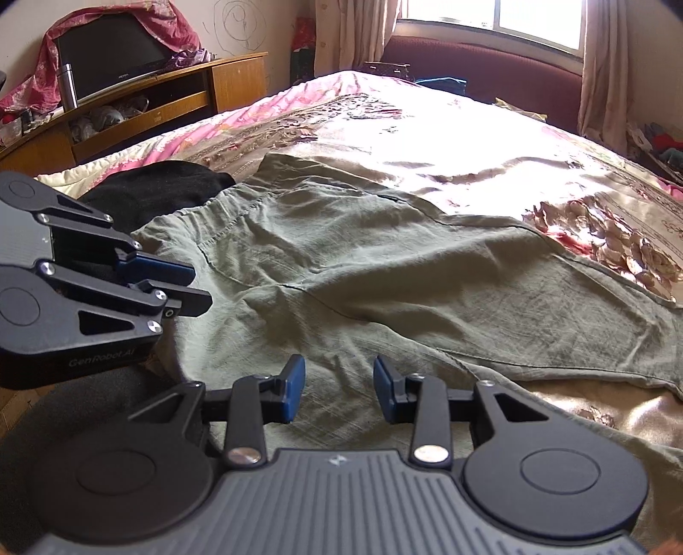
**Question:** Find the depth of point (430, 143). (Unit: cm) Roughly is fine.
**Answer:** I'd say 54 cm.

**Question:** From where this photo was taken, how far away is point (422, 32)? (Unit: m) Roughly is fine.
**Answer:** About 1.64 m.

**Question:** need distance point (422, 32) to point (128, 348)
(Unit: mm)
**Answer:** Close to 2482 mm.

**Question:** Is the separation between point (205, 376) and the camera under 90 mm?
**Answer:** no

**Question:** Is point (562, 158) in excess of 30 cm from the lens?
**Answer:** yes

